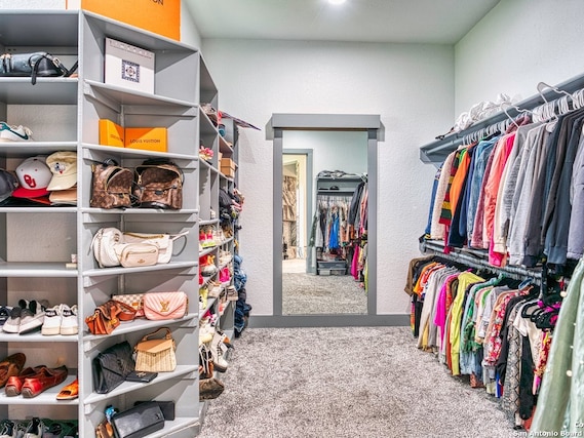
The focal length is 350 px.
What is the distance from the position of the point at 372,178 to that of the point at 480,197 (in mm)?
1518

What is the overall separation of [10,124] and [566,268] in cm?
285

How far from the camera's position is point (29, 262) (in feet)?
6.07

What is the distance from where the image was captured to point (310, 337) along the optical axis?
3295 mm

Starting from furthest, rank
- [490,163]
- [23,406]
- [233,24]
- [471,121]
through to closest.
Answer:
[233,24] > [471,121] > [490,163] > [23,406]

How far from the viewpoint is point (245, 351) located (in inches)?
118

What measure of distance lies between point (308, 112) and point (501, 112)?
1853 millimetres

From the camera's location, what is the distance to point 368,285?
12.0 feet

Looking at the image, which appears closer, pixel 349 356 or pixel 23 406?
pixel 23 406

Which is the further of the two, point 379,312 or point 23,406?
point 379,312

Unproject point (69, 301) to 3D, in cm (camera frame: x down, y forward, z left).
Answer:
(42, 185, 114)

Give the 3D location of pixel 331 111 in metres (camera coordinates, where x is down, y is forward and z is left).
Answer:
(-1.10, 3.61, -0.40)

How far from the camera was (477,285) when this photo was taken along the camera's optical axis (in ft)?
7.63

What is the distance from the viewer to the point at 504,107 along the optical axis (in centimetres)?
225

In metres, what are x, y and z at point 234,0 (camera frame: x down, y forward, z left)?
(-1.78, 2.90, 0.46)

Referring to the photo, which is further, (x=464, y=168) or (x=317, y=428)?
(x=464, y=168)

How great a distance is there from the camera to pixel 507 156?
80.2 inches

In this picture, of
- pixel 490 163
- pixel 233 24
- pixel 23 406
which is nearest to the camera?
pixel 23 406

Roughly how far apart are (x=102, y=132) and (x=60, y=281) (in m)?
0.79

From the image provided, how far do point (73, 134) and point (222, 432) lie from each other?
174 cm

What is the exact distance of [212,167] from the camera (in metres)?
2.32

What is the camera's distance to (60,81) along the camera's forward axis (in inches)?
62.2

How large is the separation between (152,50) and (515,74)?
102 inches
